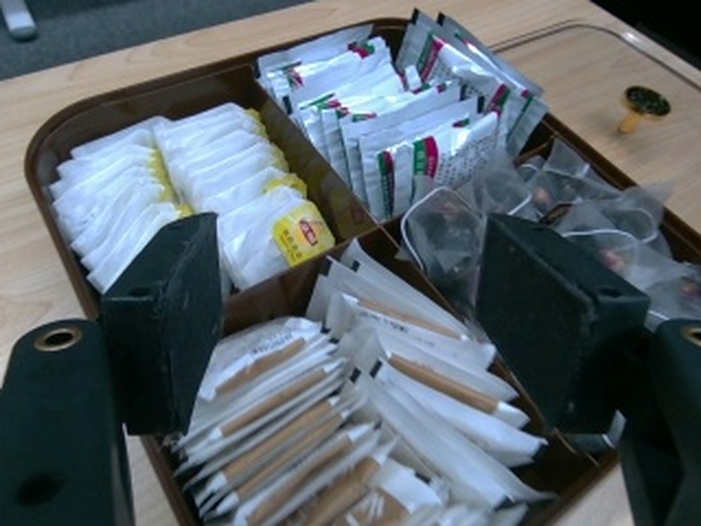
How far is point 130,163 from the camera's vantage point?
23.2 cm

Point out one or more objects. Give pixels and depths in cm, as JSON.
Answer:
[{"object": "foil packets", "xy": [423, 141], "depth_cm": 22.8}]

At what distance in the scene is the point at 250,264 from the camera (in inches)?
8.73

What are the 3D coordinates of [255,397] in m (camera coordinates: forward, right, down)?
(0.170, -0.035, 0.049)

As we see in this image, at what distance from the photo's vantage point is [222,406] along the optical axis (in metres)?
0.167

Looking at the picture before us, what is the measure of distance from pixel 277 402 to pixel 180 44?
12.03 inches

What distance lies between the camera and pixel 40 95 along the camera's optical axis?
11.98 inches

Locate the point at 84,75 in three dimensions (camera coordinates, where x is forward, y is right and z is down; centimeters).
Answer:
(32.1, -18.8, -13.2)

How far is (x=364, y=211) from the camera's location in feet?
0.730

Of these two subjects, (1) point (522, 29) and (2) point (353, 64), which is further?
(1) point (522, 29)

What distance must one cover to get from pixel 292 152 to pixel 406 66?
0.313 ft

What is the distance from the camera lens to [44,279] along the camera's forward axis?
0.234 metres

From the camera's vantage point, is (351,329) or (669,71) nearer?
(351,329)

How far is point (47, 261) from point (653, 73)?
0.491 metres

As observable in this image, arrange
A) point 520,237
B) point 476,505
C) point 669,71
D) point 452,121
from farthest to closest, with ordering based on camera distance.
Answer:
point 669,71 → point 452,121 → point 476,505 → point 520,237

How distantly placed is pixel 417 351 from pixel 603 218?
115 mm

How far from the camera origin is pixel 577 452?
0.171 m

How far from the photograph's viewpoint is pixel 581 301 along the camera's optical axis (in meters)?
0.077
